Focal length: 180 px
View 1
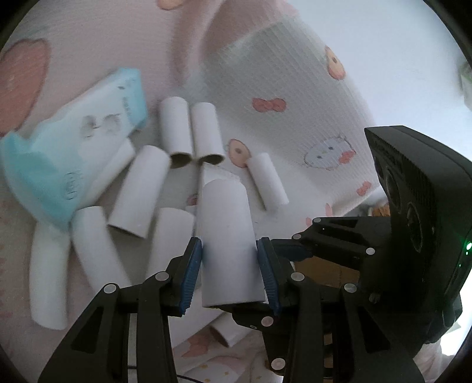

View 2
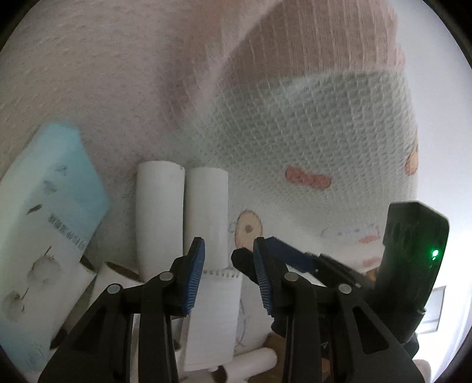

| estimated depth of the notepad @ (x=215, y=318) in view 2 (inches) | 7 |
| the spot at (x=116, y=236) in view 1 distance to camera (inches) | 7 |
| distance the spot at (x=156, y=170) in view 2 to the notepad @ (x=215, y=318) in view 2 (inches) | 7 |
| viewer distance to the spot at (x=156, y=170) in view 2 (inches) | 6 |
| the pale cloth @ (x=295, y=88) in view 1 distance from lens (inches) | 10 |
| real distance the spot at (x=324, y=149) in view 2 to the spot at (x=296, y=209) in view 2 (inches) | 5 |
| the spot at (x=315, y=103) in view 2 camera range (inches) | 5 |
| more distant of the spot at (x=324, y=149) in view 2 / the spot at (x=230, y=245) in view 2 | spot at (x=230, y=245) in view 2 |
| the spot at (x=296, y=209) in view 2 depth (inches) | 12 |
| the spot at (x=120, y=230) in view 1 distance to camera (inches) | 7 |
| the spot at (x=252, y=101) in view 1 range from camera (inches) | 11 |
